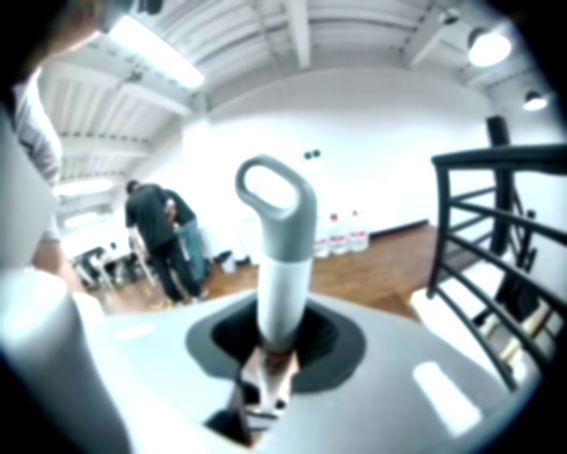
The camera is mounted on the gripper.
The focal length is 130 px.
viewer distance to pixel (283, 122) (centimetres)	167
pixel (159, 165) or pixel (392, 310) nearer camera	pixel (392, 310)
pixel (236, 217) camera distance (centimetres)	209
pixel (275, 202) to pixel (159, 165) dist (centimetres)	271
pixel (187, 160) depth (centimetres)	187
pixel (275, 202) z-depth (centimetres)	200
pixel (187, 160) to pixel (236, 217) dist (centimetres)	130
